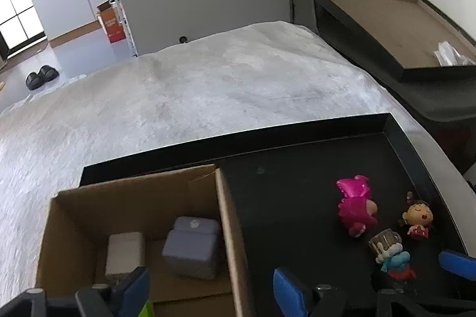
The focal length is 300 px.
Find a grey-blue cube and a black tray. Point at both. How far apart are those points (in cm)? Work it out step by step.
Grey-blue cube: at (192, 246), depth ≈ 24.9 cm
Black tray: at (296, 182), depth ≈ 33.1 cm
Difference in the image plane ≈ 12.7 cm
Depth difference = 33.1 - 24.9 = 8.2 cm
Straight-line distance = sqrt(difference in the image plane^2 + depth difference^2) = sqrt(12.7^2 + 8.2^2) = 15.1 cm
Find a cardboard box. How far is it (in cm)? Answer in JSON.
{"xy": [232, 254], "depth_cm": 19.1}
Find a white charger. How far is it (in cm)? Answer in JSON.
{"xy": [125, 256], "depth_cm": 27.7}
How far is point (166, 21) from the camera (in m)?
1.34
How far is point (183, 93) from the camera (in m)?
0.49
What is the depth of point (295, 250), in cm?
28.5
